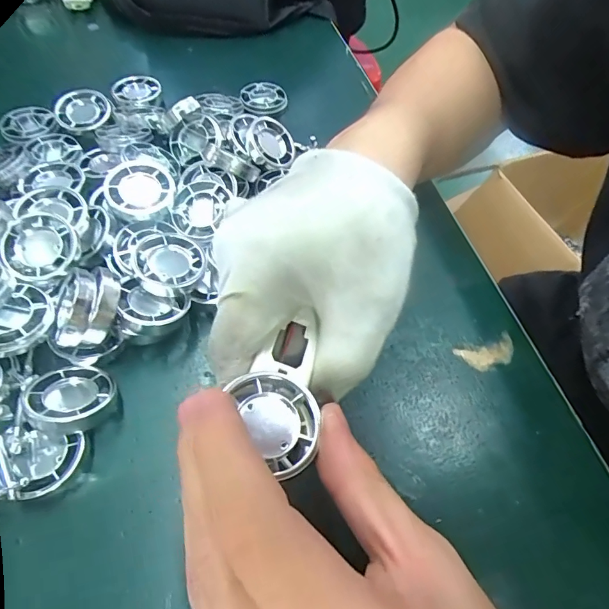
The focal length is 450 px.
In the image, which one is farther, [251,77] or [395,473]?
[251,77]

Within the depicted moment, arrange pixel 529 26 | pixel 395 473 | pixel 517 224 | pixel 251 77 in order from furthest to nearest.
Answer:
pixel 517 224, pixel 251 77, pixel 529 26, pixel 395 473

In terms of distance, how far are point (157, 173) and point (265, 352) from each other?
0.151 meters

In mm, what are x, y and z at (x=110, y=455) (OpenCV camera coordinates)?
(-91, 71, 208)

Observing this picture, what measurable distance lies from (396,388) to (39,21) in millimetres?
540

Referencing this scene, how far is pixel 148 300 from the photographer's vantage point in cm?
24.1

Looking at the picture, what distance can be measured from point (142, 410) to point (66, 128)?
231 mm

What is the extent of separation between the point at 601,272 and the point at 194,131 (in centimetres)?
27.8

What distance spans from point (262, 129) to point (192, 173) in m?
0.069

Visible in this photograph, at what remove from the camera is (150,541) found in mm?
190

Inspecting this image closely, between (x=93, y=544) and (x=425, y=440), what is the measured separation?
157 millimetres

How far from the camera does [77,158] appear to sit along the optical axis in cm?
31.5

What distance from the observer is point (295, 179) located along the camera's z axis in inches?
7.55

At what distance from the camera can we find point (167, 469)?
0.205 meters

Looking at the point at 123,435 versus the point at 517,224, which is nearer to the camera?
the point at 123,435

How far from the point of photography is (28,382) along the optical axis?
0.699 ft

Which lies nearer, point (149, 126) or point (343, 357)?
point (343, 357)

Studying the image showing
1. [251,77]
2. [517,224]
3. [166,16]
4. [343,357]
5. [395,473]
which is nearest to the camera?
[343,357]

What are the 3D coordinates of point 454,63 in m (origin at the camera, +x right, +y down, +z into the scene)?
(0.101, -0.162, 0.300)

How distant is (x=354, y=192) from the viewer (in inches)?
7.36

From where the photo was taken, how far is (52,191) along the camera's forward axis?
0.261 meters

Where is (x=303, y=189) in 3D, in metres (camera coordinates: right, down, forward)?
(0.000, -0.049, 0.189)

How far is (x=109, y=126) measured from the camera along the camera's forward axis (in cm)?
33.2
